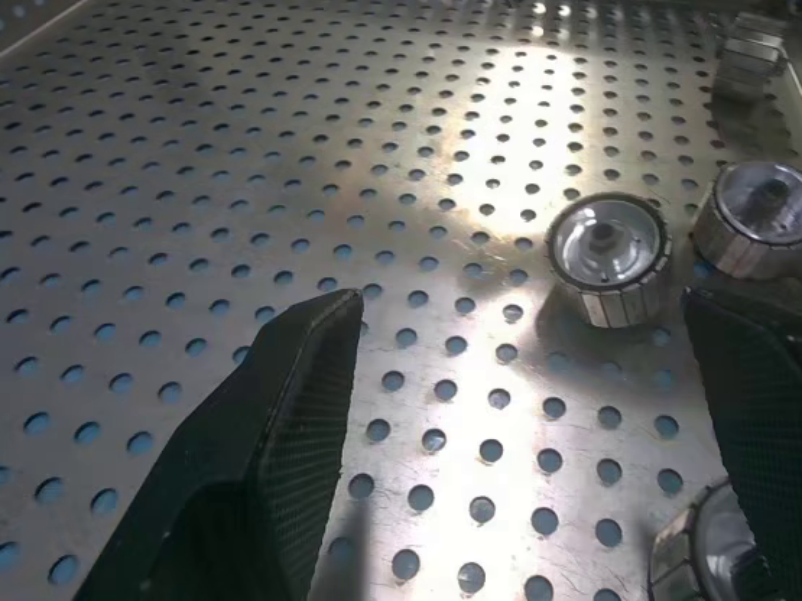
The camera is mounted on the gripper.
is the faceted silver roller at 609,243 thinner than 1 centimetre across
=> no
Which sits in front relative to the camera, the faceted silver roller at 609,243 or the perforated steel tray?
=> the faceted silver roller
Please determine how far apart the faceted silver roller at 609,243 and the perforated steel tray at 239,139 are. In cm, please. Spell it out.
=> sixteen centimetres
